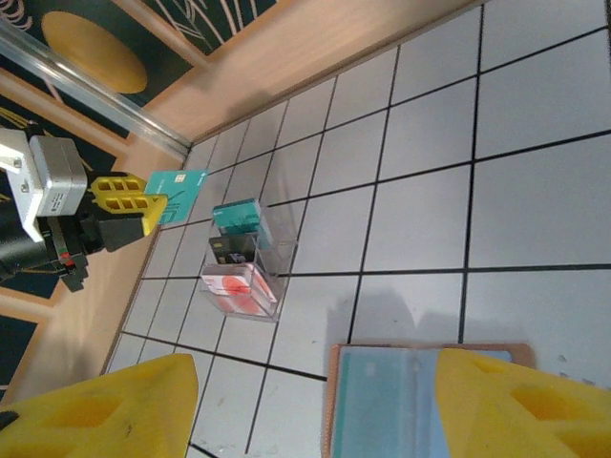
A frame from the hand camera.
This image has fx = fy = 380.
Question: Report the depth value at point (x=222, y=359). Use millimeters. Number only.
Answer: 448

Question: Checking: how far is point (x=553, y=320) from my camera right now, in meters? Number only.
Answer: 0.239

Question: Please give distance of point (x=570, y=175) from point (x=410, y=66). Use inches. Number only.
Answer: 9.3

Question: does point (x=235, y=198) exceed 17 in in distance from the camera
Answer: Yes.

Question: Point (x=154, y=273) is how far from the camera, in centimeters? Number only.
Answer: 68.2

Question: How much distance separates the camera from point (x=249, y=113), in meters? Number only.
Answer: 0.712

